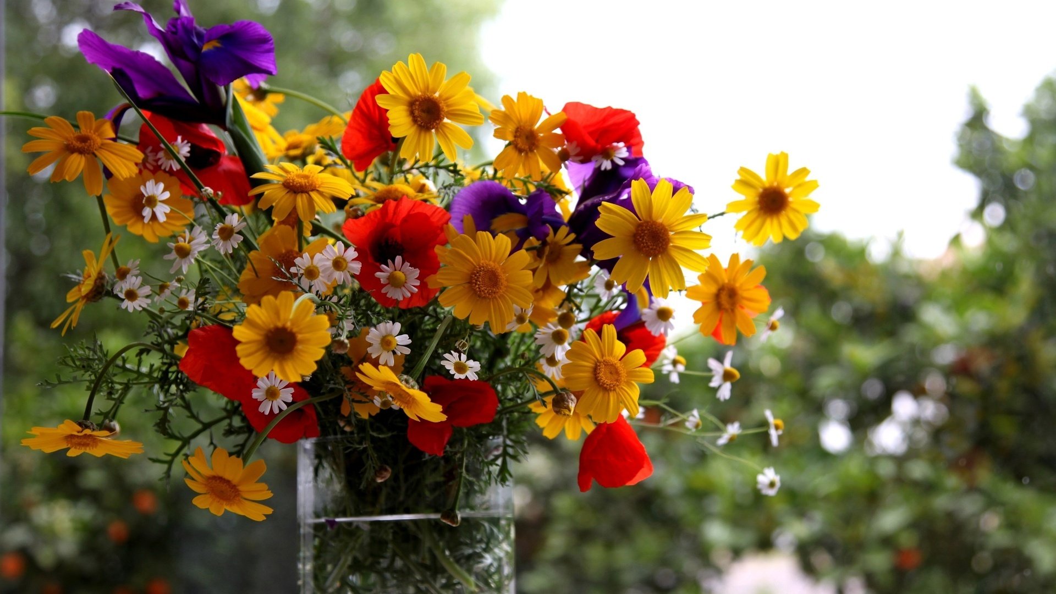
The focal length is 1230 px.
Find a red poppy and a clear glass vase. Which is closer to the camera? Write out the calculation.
Red poppy: at (241, 383), depth ≈ 56.5 cm
Clear glass vase: at (399, 523), depth ≈ 64.5 cm
Compare the depths: 56.5 < 64.5
Answer: red poppy
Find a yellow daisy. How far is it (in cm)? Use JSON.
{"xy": [79, 441], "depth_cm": 55.2}
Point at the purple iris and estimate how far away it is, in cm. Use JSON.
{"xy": [508, 206], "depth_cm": 60.5}
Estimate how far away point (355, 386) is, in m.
0.582
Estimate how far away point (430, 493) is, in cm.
64.6
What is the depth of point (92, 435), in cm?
55.3
